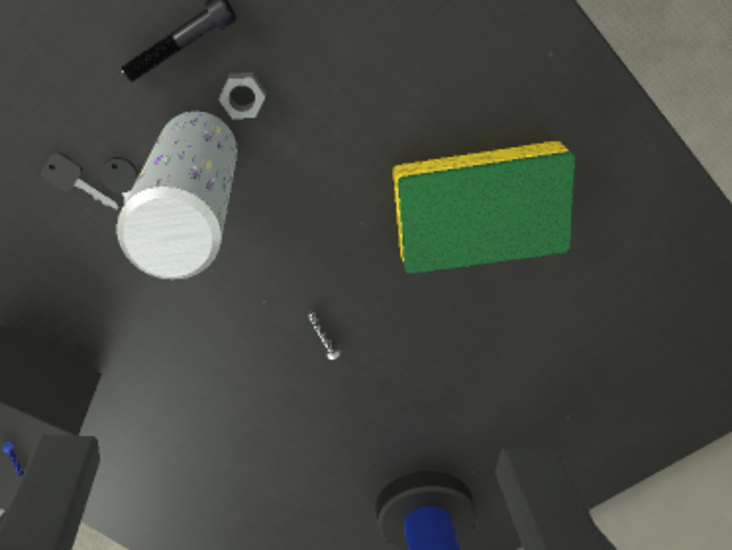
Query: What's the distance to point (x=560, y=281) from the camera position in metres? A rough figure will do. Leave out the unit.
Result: 0.52
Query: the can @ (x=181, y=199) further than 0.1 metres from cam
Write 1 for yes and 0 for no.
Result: 1
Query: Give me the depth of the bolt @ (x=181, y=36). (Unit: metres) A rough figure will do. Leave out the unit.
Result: 0.38
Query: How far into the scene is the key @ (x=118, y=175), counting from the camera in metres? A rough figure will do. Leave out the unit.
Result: 0.43
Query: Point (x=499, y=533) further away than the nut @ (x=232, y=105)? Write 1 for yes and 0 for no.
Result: 1
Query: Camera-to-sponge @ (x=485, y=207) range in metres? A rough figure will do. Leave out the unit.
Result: 0.45
